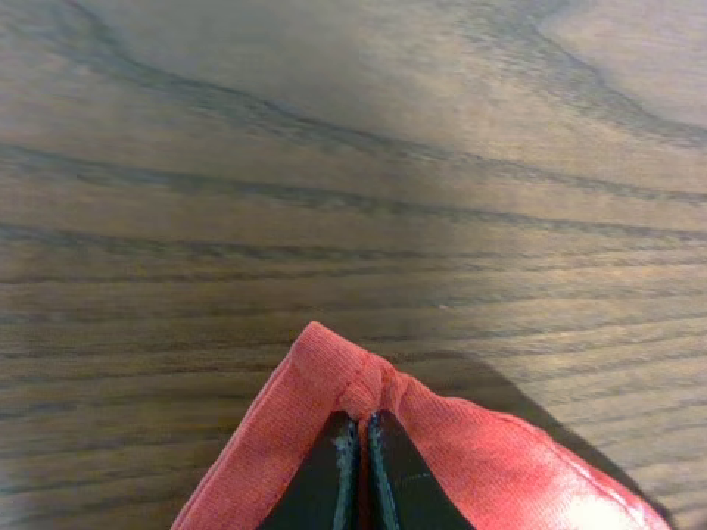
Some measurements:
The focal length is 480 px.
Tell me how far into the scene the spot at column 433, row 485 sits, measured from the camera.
around 63 mm
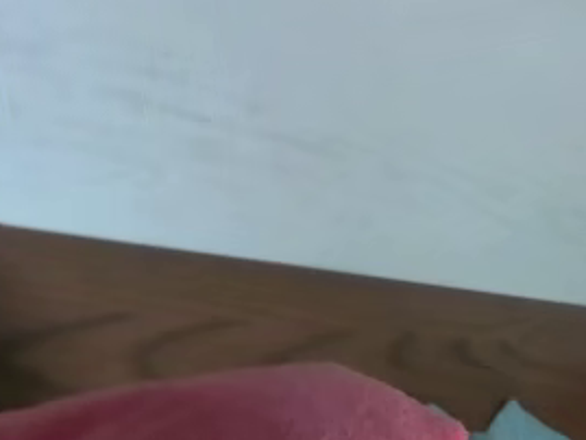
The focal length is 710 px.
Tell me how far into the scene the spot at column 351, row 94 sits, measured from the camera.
around 504 mm
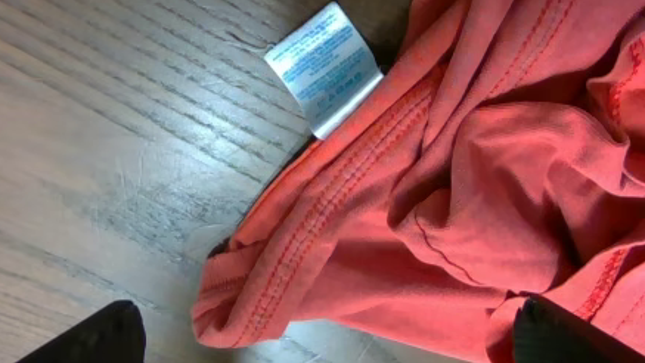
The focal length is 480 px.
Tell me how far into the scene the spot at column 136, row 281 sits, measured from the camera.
around 215 mm
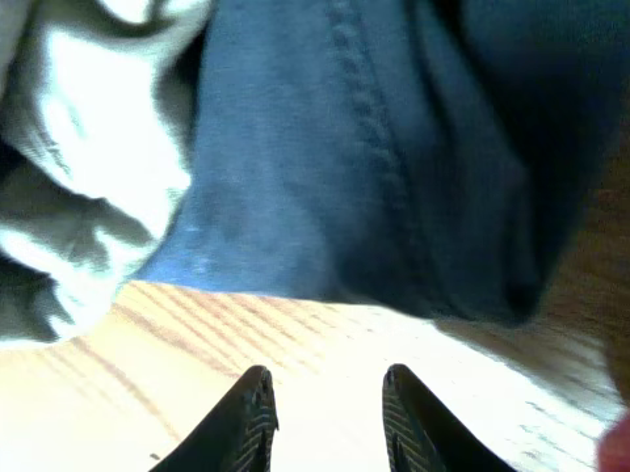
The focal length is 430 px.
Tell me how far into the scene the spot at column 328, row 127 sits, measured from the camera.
around 65 mm
